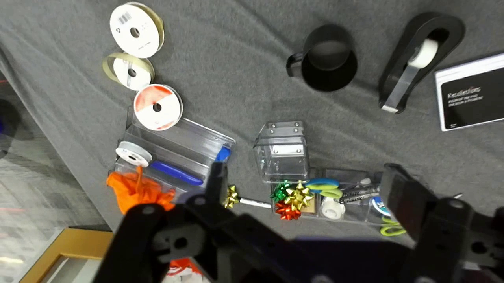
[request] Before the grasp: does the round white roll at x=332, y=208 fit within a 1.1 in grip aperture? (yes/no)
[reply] No
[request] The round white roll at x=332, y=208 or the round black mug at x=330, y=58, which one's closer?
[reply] The round black mug sits closer.
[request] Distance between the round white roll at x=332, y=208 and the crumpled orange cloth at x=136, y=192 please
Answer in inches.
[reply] Around 18.8 in.
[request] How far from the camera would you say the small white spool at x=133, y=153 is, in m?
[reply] Approximately 0.682 m.
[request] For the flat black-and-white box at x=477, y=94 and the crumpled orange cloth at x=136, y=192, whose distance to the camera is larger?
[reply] The crumpled orange cloth is the farther one.
